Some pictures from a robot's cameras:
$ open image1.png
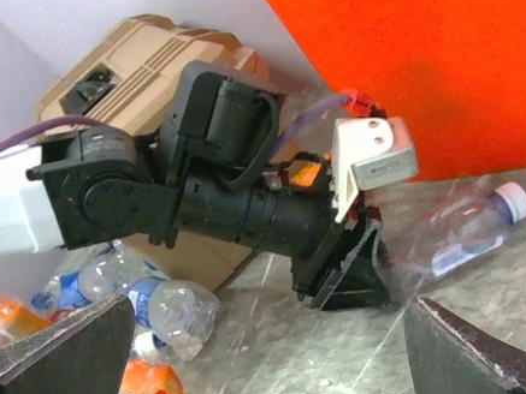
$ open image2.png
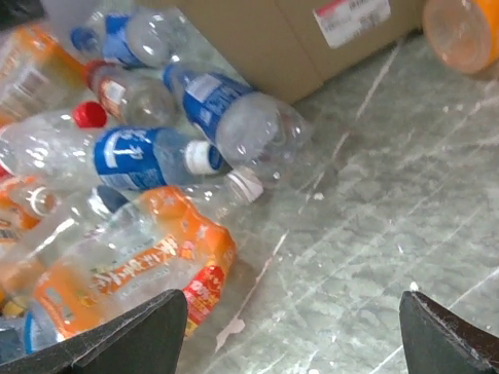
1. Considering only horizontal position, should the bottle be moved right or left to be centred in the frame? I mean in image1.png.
left
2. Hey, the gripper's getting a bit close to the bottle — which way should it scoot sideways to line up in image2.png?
left
